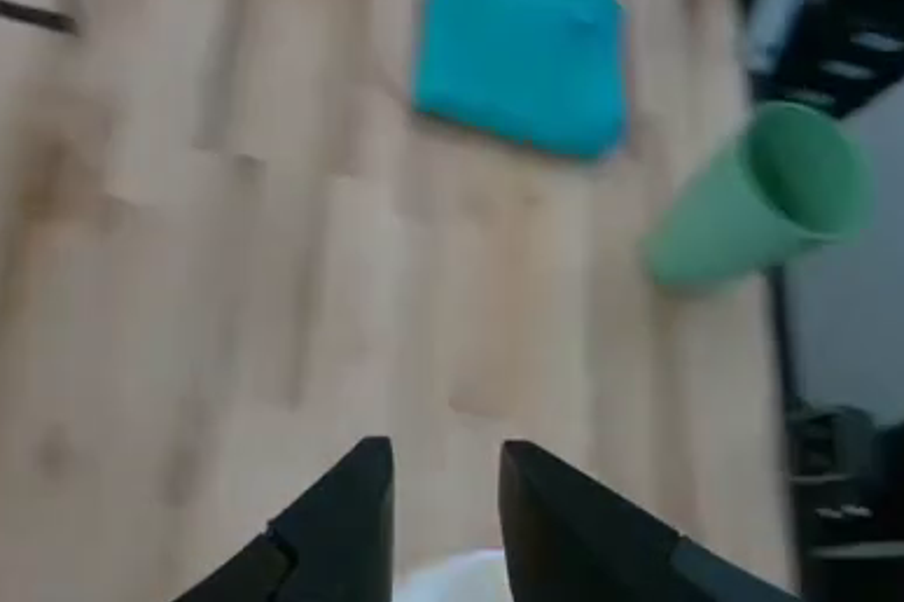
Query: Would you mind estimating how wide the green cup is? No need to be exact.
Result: 8 cm
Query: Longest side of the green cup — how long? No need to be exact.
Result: 14 cm
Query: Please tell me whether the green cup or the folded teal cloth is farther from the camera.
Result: the folded teal cloth
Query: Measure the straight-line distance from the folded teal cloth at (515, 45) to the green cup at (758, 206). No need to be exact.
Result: 21 cm
